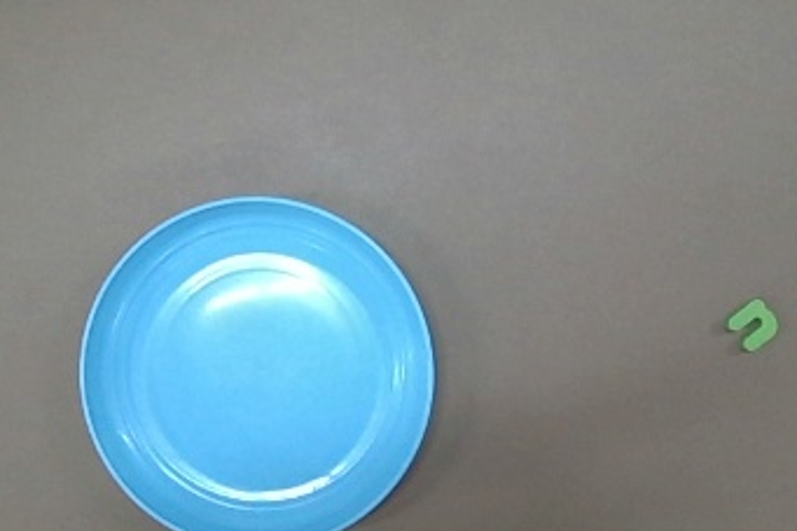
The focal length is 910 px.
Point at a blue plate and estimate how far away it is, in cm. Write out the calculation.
Pixel: (255, 352)
Endpoints: (80, 375), (433, 375)
Size in pixels = 433 − 80 = 353 px
Actual size ≈ 19.8 cm
Depth = focal length × actual size / size in pixels = 910 × 19.8 / 353 = 51.0 cm
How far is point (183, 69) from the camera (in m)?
0.525
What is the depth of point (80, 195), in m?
0.529
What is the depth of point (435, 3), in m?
0.518
